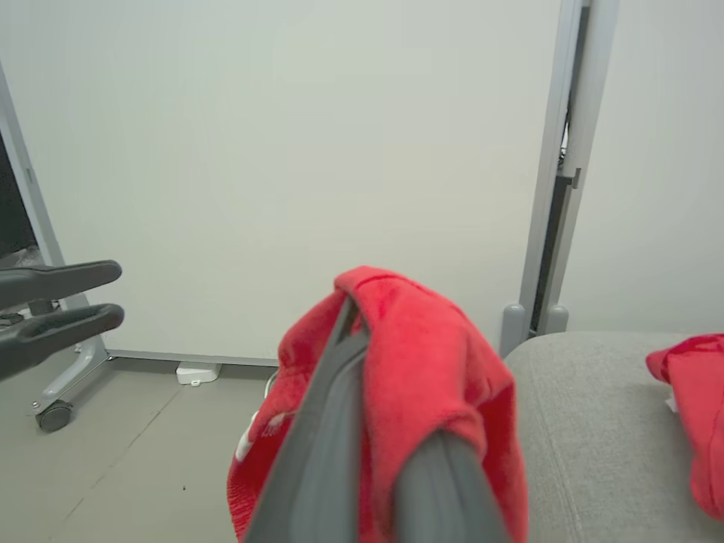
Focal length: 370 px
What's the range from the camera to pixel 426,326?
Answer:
7.2 cm.
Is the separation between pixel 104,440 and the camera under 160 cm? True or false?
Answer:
True.
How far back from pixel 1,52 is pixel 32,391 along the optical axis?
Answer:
24.9 cm.
